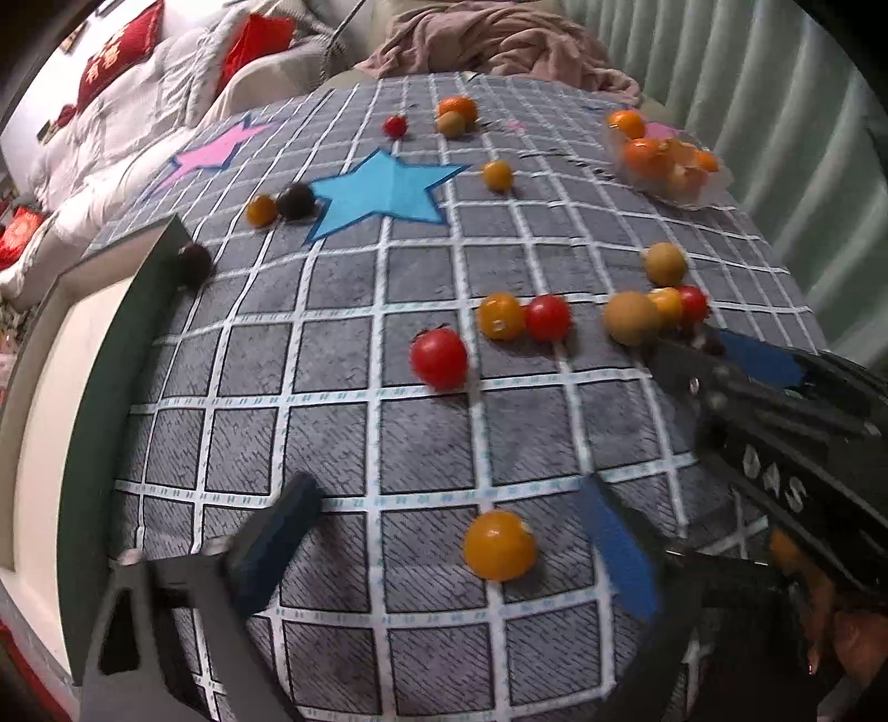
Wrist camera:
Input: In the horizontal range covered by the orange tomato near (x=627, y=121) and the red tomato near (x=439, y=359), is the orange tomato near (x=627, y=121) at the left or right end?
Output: right
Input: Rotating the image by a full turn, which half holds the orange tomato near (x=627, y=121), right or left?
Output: right
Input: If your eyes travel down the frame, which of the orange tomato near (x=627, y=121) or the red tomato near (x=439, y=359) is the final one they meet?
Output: the red tomato
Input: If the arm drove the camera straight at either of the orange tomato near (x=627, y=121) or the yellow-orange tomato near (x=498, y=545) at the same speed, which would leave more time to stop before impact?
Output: the orange tomato
